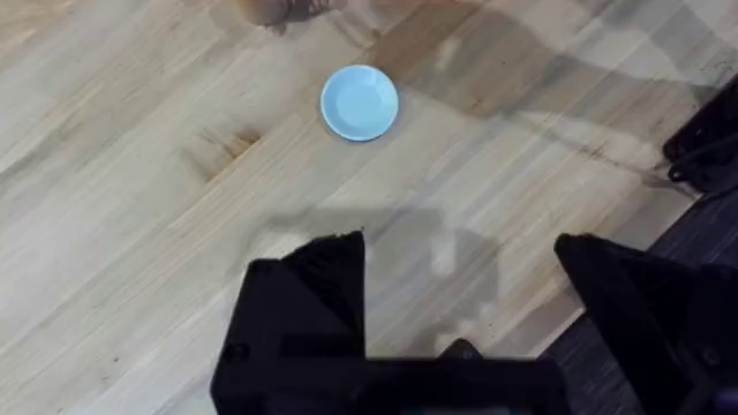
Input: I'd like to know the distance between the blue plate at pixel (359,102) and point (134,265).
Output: 27.7 cm
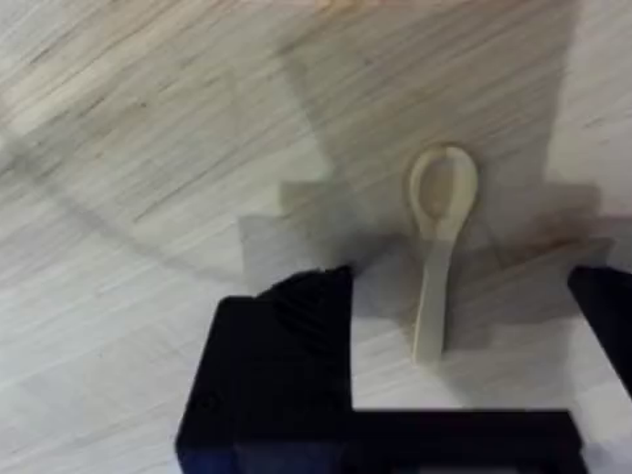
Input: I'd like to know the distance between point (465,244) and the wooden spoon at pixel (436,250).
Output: 1.2 cm
